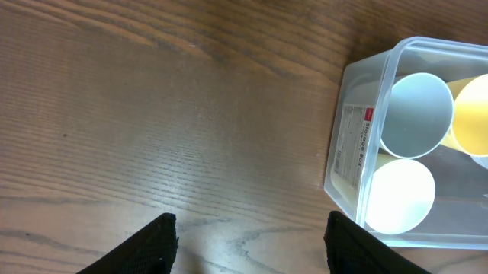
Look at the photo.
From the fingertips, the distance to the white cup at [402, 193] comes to 20.1 cm.
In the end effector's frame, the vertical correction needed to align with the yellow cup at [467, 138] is 3.3 cm down.
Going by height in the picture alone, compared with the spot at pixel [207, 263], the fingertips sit higher.
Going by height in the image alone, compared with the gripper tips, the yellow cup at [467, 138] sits higher.
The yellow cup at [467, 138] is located 25.9 cm from the end effector's fingertips.
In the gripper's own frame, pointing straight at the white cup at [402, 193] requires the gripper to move down.
